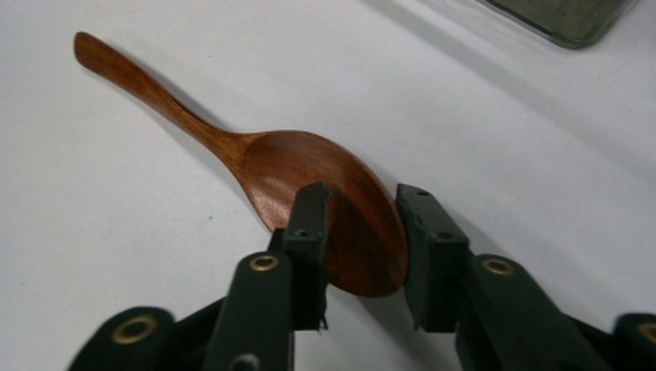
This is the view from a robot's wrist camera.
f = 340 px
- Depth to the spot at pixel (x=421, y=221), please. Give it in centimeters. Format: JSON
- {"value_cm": 7.4}
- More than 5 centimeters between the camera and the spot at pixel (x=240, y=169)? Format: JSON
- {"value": true}
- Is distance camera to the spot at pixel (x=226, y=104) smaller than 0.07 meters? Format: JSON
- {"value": false}
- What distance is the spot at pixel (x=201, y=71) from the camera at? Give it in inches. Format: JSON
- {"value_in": 6.0}
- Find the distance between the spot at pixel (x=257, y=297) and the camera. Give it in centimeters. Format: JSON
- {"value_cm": 5.6}
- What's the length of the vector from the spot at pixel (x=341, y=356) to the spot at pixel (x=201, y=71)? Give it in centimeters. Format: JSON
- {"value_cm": 13.1}
